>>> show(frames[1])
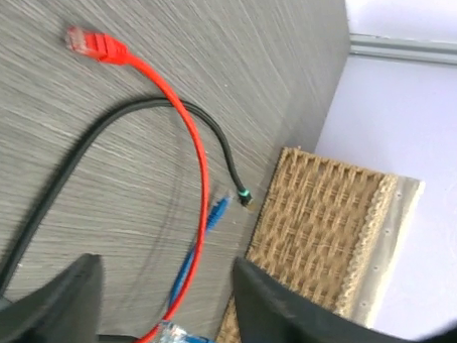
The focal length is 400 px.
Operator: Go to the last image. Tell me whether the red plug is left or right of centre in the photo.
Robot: left
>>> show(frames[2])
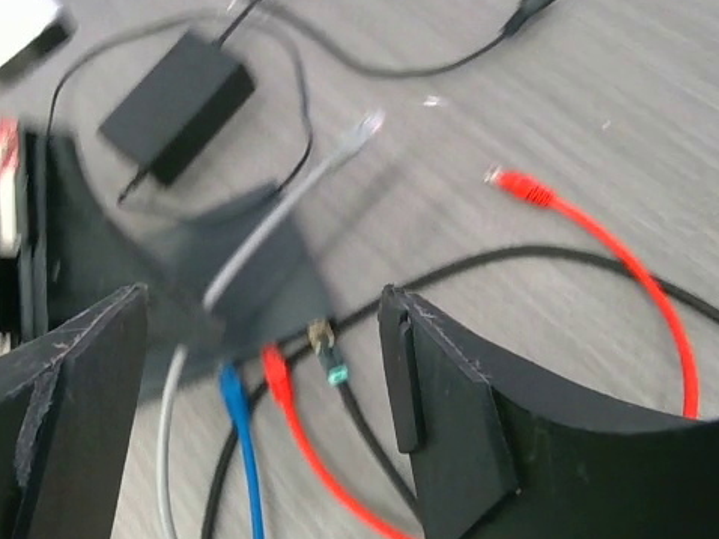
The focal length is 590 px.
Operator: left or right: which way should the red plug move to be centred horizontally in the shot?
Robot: left
